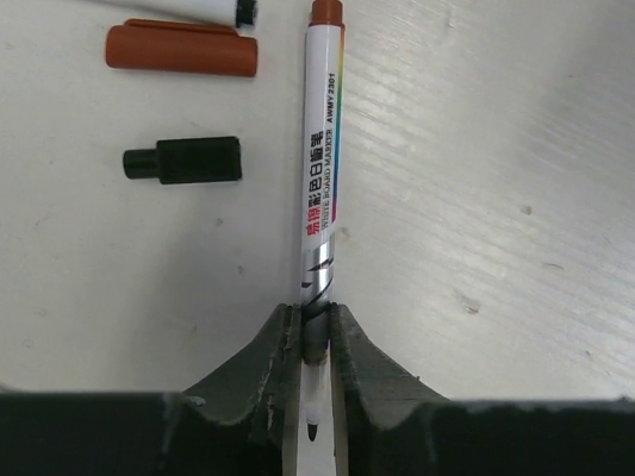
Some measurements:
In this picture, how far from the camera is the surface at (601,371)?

15.7 cm

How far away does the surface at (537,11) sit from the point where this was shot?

14.1 cm

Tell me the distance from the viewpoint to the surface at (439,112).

14.5 cm

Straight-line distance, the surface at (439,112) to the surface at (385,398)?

9.8 cm

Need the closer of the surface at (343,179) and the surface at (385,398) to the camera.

the surface at (385,398)

